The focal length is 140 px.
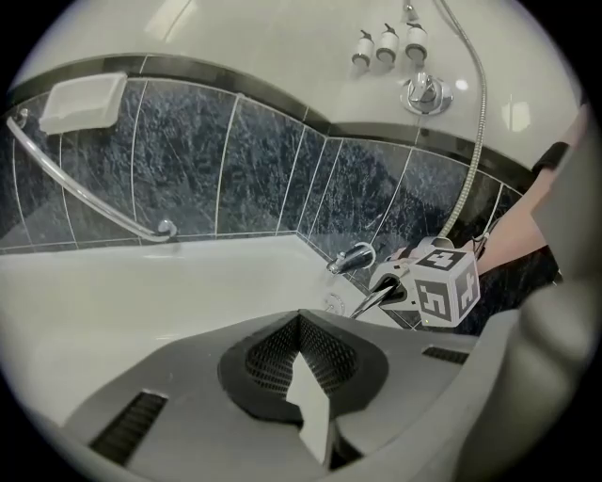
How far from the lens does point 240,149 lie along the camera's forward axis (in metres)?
0.34

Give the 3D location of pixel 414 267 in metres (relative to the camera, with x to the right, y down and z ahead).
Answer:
(0.150, 0.038, 0.153)

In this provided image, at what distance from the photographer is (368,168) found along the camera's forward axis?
36.7 centimetres

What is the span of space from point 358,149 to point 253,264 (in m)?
0.48

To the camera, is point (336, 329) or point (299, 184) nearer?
point (336, 329)

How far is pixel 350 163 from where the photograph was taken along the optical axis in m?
0.41

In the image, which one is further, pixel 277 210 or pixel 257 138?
pixel 277 210

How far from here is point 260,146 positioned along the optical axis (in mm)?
363

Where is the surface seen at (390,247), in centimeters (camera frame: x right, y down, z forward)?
(24.4, 2.2, 33.7)

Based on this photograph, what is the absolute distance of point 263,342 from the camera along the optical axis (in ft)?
0.22

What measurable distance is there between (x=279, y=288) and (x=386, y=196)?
15.31 inches

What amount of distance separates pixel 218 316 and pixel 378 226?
459 mm

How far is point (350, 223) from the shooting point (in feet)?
1.41

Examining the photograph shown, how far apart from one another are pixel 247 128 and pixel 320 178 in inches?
11.87

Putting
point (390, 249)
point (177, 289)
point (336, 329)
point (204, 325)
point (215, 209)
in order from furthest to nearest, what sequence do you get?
point (215, 209)
point (390, 249)
point (177, 289)
point (204, 325)
point (336, 329)

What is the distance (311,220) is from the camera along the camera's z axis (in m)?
0.56

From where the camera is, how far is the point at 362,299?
394 millimetres
